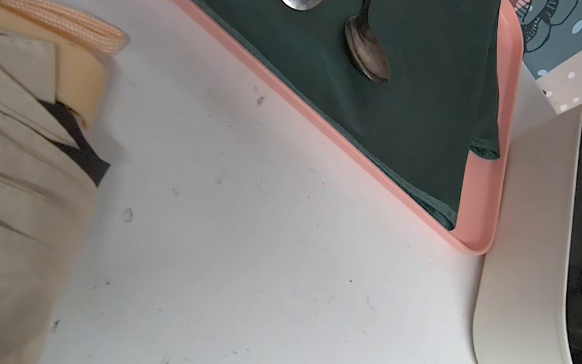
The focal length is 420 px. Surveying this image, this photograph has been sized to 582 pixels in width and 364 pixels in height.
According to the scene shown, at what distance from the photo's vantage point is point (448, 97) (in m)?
0.328

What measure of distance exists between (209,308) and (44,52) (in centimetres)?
11.2

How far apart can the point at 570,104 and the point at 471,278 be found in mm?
342

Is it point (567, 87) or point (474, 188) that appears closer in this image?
point (474, 188)

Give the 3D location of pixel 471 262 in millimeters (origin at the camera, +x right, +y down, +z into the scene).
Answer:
(146, 61, 320)

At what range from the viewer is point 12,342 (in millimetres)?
125

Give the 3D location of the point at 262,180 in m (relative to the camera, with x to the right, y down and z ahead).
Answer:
(-0.014, 0.000, 0.233)

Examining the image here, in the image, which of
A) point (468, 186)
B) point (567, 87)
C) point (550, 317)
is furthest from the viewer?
point (567, 87)

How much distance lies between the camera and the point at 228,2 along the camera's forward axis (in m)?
0.239

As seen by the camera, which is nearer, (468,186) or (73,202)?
(73,202)

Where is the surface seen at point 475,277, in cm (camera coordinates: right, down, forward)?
(14.9, 7.2, 31.9)

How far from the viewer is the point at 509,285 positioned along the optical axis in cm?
28.0

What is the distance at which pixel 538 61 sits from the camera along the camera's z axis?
1.620ft

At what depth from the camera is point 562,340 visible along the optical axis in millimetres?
230

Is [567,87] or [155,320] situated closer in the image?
[155,320]

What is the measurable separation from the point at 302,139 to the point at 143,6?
9.8cm

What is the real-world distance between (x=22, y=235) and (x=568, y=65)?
56.1 cm

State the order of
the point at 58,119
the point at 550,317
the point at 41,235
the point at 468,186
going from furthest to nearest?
the point at 468,186 > the point at 550,317 > the point at 58,119 > the point at 41,235

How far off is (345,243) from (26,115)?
164 millimetres

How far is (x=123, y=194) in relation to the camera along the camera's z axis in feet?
0.635

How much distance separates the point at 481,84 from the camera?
351mm

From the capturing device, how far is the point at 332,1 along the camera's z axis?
28.5 cm

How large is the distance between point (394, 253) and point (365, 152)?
0.065 m
